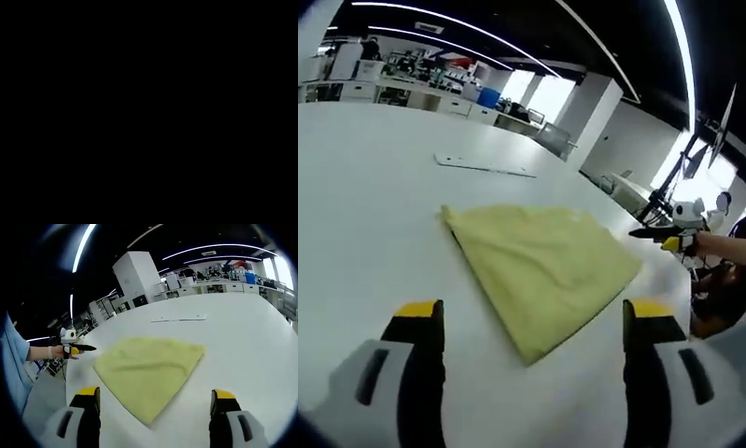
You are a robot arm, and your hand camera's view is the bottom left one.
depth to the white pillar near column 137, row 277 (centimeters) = 234.1
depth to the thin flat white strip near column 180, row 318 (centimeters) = 42.1
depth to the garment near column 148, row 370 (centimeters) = 22.0
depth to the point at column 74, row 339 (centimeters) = 34.6
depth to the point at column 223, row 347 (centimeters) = 19.1
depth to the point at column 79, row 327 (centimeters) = 434.8
